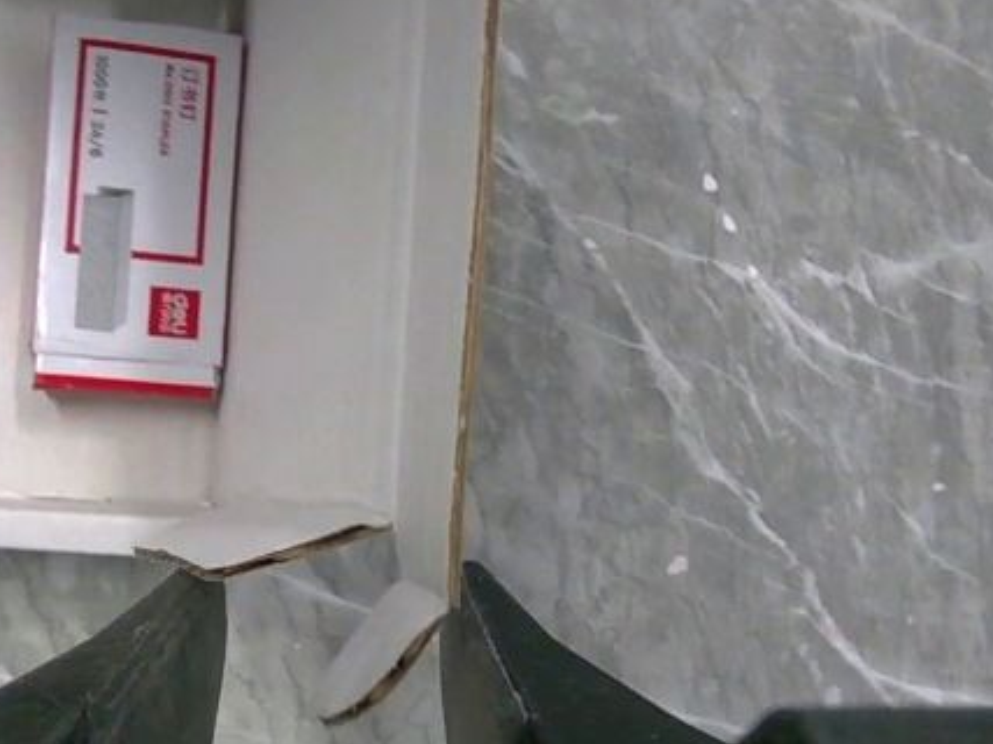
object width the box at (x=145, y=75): 37 mm
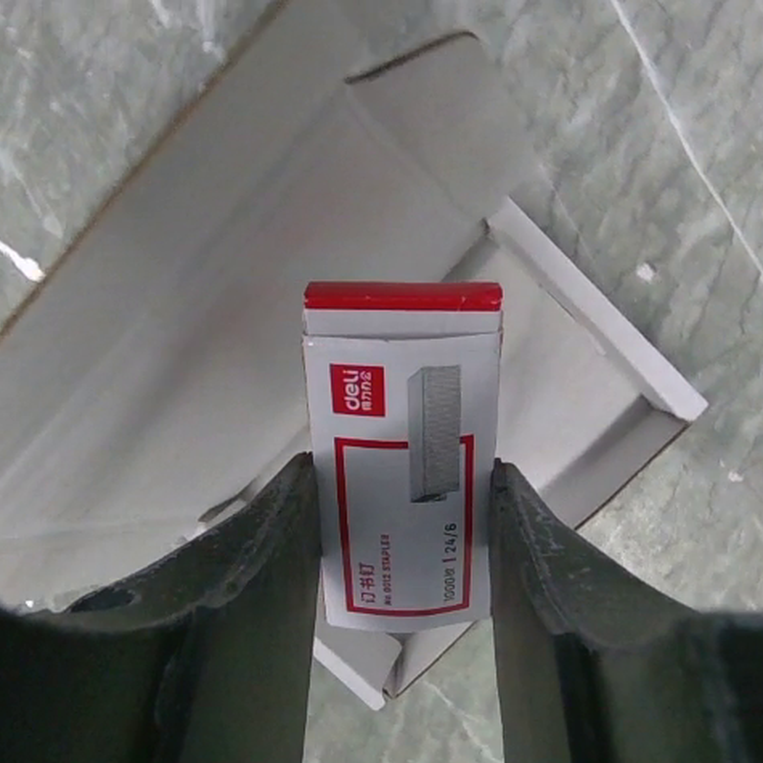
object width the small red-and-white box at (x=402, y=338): 35 mm
